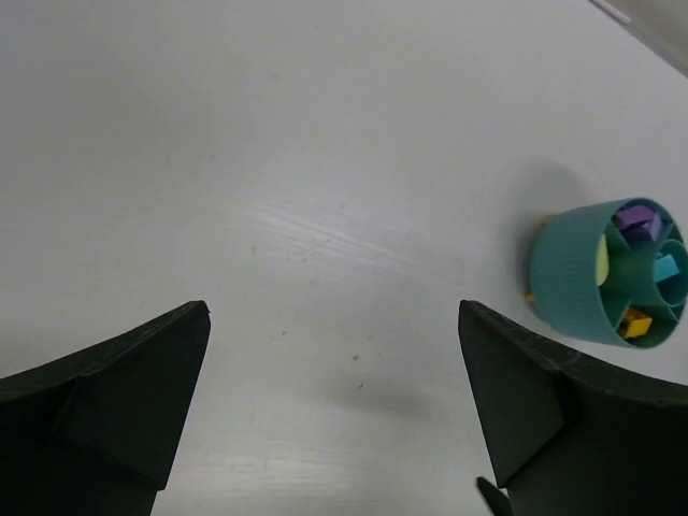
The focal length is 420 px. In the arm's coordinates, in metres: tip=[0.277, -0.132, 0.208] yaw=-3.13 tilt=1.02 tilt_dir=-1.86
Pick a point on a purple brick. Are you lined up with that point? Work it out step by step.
Purple brick: at (638, 219)
Going straight down, the gripper lands at: (231, 298)
Error right in the image ≈ 0.342 m
Error up in the image ≈ 0.067 m
Image right, in the arm's axes = (cos(yaw), sin(yaw)) = (cos(-3.13), sin(-3.13)) = (-1.000, -0.012)
Image up, in the arm's axes = (-sin(yaw), cos(yaw)) = (0.012, -1.000)
Move = error right × image right + error up × image up = 0.342 × (-1.000, -0.012) + 0.067 × (0.012, -1.000) = (-0.341, -0.071) m
Goal = tip + move = (0.277, -0.132) + (-0.341, -0.071) = (-0.064, -0.203) m
Length of the move = √((-0.341)² + (-0.071)²) = 0.348 m
Lined up (within 0.02 m)? 0.348 ≥ 0.02, so no
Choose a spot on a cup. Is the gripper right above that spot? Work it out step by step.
Cup: at (606, 269)
Going straight down, the gripper lands at: (231, 298)
Error right in the image ≈ 0.338 m
Error up in the image ≈ 0.024 m
Image right, in the arm's axes = (cos(yaw), sin(yaw)) = (cos(-3.13), sin(-3.13)) = (-1.000, -0.012)
Image up, in the arm's axes = (-sin(yaw), cos(yaw)) = (0.012, -1.000)
Move = error right × image right + error up × image up = 0.338 × (-1.000, -0.012) + 0.024 × (0.012, -1.000) = (-0.338, -0.028) m
Goal = tip + move = (0.277, -0.132) + (-0.338, -0.028) = (-0.061, -0.160) m
Length of the move = √((-0.338)² + (-0.028)²) = 0.339 m
Lined up (within 0.02 m)? 0.339 ≥ 0.02, so no
